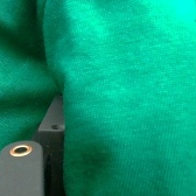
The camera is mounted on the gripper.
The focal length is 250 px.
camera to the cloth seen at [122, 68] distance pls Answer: 6.6 cm
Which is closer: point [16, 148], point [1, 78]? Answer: point [16, 148]
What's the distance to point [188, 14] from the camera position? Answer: 6.6 cm
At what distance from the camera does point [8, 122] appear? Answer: 9.5 cm
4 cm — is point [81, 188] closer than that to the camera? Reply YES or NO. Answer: NO
